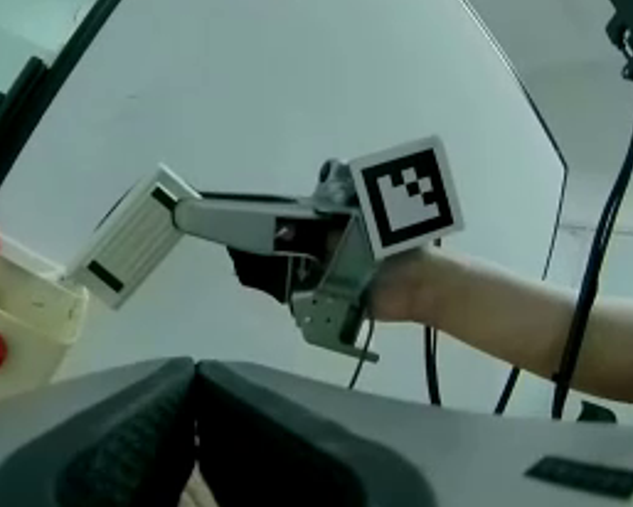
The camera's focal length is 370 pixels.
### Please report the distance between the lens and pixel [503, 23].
It's about 277.7 centimetres away.

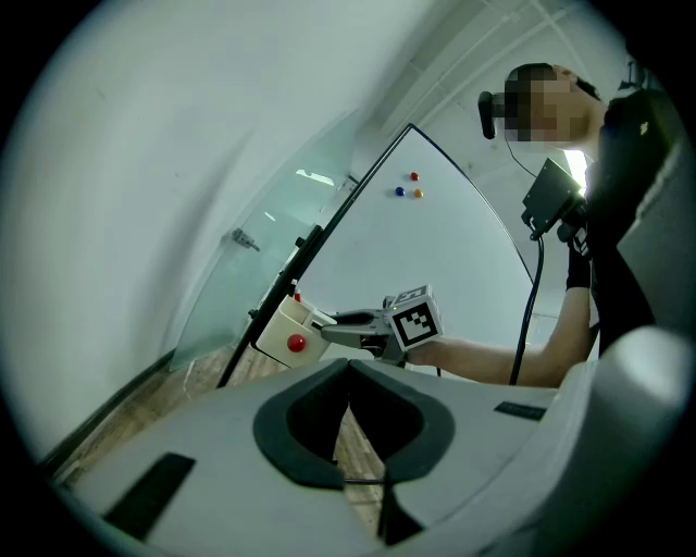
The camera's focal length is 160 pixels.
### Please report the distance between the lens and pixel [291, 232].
It's about 148.7 centimetres away.

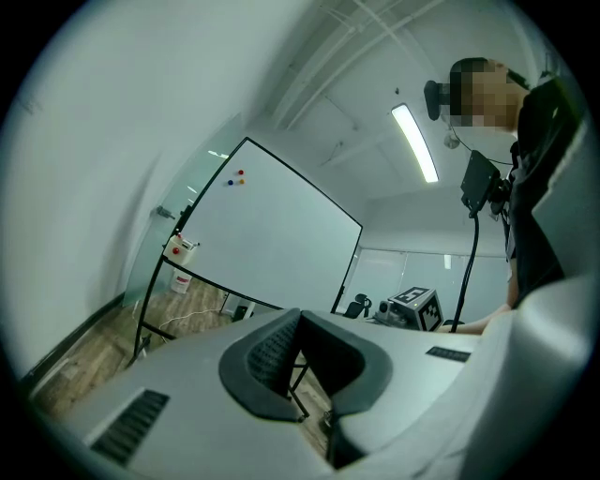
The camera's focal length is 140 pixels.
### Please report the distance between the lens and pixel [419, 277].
It's about 224.4 centimetres away.

